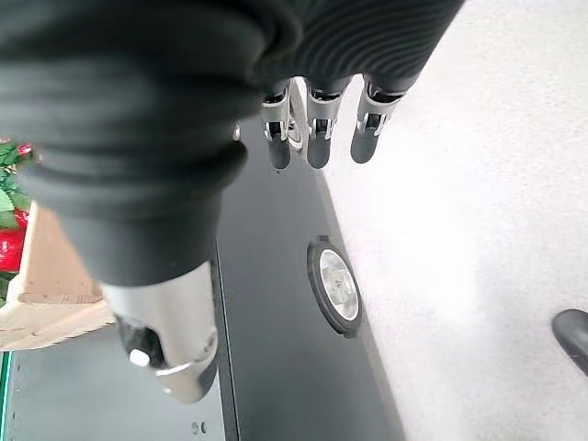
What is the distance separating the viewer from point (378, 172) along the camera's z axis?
68.2 cm

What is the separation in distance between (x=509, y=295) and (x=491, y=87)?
411 mm

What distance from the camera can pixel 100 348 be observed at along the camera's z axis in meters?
0.403

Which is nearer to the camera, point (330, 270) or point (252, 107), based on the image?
point (252, 107)

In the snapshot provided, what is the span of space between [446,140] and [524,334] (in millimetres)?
390

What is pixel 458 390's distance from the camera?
19.41 inches

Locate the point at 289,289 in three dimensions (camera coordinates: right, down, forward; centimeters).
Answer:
(1.5, 8.2, 42.0)

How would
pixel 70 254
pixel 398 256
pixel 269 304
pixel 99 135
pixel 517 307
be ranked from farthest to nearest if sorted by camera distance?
pixel 398 256 > pixel 517 307 > pixel 269 304 > pixel 70 254 > pixel 99 135

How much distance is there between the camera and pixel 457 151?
0.592 meters

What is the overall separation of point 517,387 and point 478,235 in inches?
9.91

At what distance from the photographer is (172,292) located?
2.62 inches

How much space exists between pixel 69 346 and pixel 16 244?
0.633 ft

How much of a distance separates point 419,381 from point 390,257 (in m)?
0.236

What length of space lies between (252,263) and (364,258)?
1.172 feet

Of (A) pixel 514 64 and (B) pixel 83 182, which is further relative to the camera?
(A) pixel 514 64

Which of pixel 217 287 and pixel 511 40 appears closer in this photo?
pixel 217 287

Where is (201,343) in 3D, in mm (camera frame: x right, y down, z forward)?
(-21, 30, 79)

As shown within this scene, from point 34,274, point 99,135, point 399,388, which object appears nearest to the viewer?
point 99,135

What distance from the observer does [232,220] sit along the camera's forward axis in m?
0.378

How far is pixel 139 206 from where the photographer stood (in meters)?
0.054

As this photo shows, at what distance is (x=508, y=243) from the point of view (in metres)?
0.505

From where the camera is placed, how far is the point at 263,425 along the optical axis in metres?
0.278

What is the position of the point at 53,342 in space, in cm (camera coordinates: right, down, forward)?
(-36.2, 17.5, 46.7)
